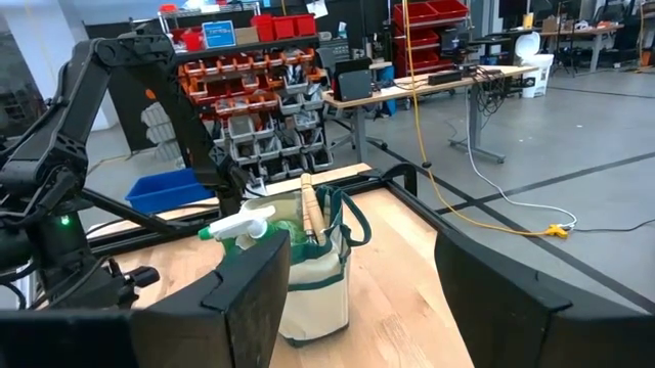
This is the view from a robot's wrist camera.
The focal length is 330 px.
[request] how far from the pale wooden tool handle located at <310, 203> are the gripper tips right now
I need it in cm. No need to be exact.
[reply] 36 centimeters
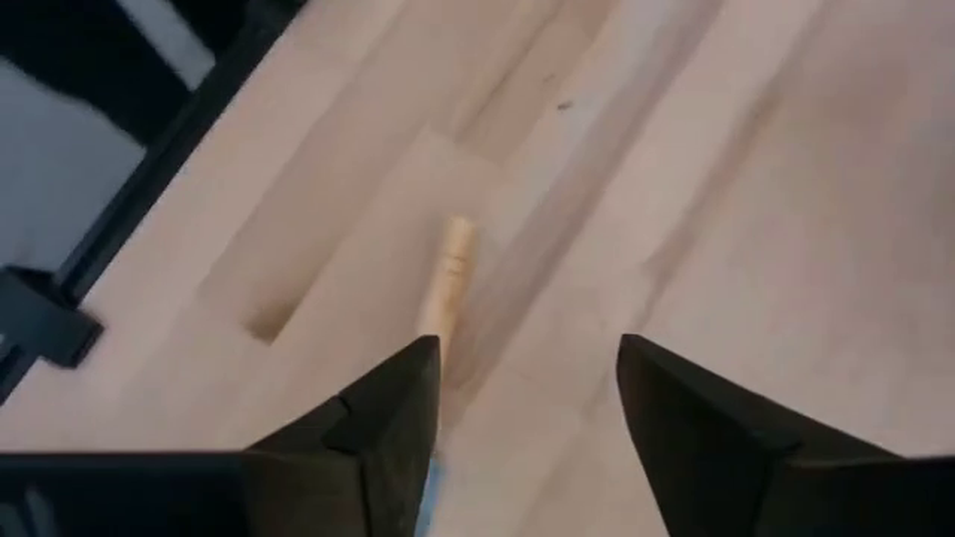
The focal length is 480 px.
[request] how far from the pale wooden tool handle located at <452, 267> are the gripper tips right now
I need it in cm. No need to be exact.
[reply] 12 centimeters
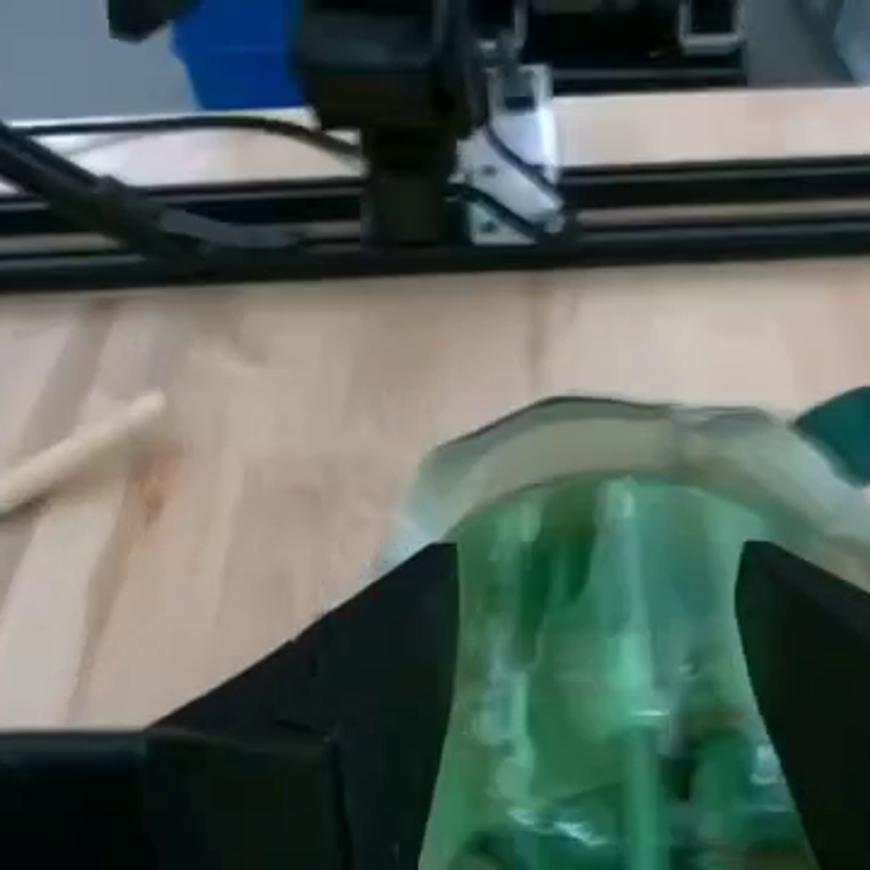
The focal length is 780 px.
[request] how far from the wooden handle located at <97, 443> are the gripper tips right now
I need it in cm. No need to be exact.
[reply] 34 centimeters
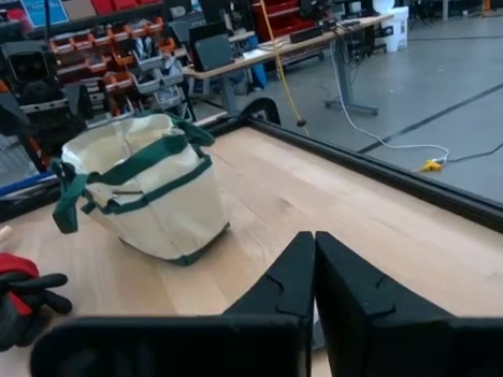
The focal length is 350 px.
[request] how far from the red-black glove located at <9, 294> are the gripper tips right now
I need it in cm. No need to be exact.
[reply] 39 centimeters
